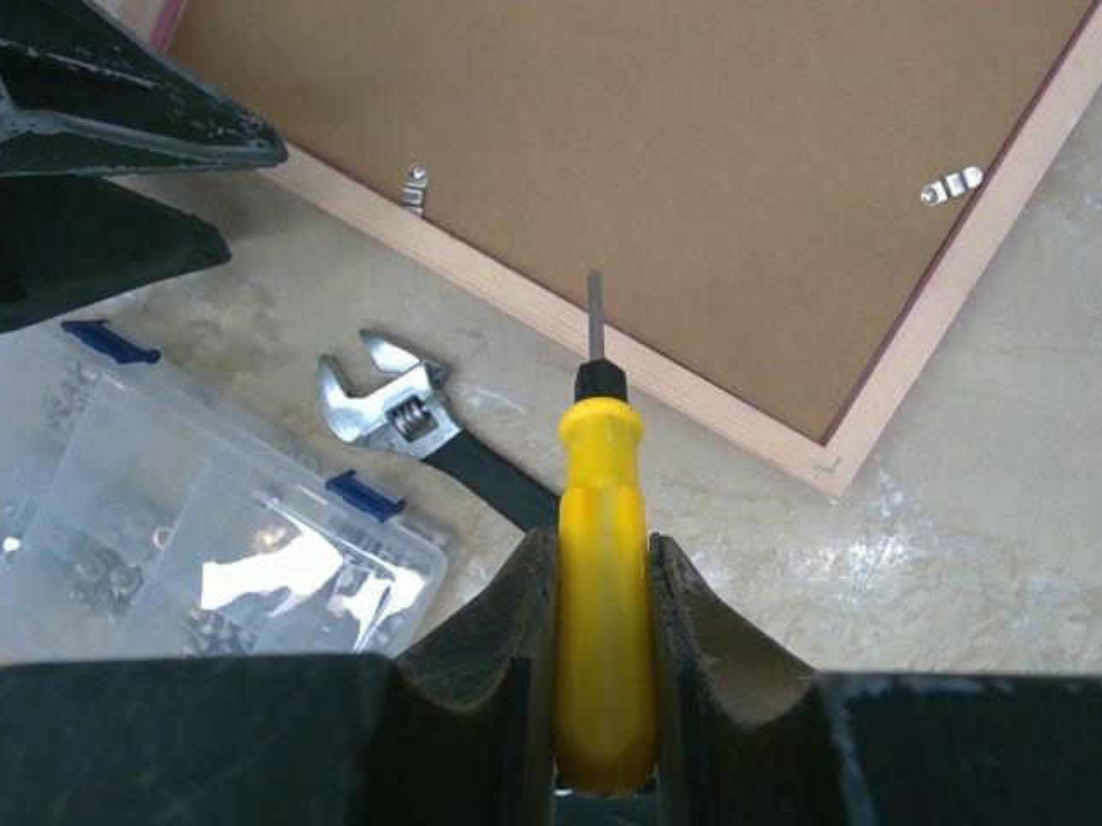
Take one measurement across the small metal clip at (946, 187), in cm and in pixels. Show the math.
Actual size ≈ 2.4 cm
Endpoints: (921, 199), (983, 172)
Size in the image = √((983 - 921)² + (199 - 172)²) = 68 px
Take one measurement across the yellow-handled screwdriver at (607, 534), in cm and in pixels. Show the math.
Actual size ≈ 1.5 cm
Endpoints: (560, 534), (644, 534)
Size in the image = 644 - 560 = 84 px
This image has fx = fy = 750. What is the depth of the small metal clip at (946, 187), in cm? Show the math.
Distance = focal length · actual size / size in the image = 750 · 2.4 / 68 = 26.5 cm
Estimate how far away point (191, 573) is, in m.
0.302
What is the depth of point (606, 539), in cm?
13.2
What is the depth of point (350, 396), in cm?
31.5
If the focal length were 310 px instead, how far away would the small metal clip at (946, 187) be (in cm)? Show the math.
Distance = focal length · actual size / size in the image = 310 · 2.4 / 68 = 10.9 cm
